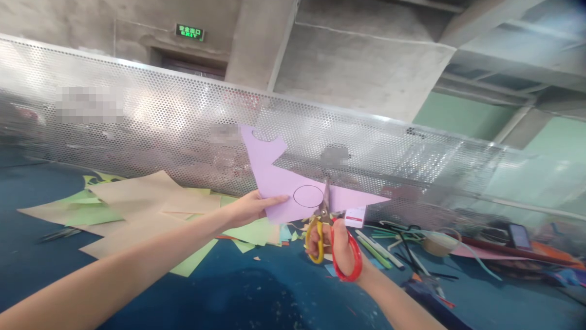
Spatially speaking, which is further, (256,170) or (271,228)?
(271,228)

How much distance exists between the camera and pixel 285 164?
1.004 m

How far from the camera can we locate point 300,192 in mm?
297

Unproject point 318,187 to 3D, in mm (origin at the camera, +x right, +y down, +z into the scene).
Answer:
(48, 58, 304)

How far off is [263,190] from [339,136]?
0.873 m

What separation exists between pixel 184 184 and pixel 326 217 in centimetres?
54.7

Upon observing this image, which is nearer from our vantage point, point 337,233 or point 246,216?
point 337,233

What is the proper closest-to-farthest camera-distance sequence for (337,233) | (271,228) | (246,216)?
(337,233), (246,216), (271,228)

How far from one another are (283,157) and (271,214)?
0.744 m

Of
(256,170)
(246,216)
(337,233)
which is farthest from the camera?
(256,170)

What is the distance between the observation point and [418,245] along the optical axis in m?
0.570

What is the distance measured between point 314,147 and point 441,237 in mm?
757

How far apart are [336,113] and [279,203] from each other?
880 millimetres

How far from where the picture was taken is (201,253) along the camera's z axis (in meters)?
0.275

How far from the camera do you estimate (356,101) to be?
2123 mm

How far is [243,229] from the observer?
1.235 feet

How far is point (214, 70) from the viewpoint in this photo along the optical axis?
1.896m

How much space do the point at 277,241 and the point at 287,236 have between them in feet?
0.123

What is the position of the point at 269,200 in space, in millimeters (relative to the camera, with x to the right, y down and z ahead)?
(-42, 84, 265)

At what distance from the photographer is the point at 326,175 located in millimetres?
1099

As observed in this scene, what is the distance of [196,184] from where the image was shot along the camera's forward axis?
0.552 meters

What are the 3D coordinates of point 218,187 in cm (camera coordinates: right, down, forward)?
(-29.2, 11.9, 56.7)
